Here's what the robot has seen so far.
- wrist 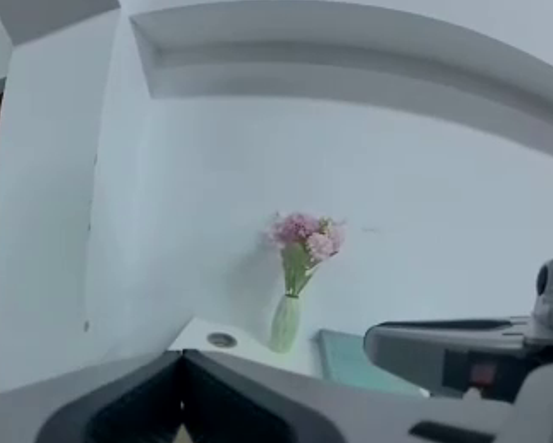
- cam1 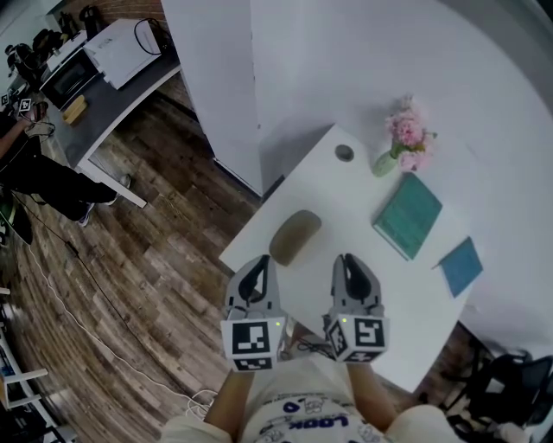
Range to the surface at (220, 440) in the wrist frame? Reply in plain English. 7.5cm from the camera.
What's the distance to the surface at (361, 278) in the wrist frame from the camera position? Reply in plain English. The surface at (361, 278) in the wrist frame sits about 60.1cm away.
